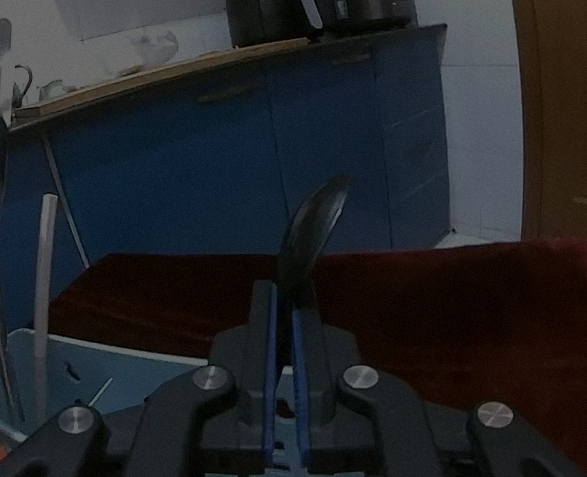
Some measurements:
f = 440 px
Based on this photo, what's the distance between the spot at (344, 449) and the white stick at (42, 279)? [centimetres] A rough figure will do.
19 cm
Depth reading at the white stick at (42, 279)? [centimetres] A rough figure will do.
20 cm
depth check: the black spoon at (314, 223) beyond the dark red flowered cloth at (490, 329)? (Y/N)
N
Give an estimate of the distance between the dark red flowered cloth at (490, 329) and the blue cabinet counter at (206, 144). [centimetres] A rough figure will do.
65 cm
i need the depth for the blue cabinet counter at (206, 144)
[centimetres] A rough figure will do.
81 cm
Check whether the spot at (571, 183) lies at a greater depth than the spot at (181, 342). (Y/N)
Y
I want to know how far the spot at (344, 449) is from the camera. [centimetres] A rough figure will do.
7 cm
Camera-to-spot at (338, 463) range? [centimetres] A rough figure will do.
7 cm
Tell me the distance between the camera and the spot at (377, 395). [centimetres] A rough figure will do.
8 cm
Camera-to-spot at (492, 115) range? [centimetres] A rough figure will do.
130 cm
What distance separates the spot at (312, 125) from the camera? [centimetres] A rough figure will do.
99 cm
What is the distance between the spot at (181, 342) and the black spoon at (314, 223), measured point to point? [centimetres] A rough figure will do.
28 cm
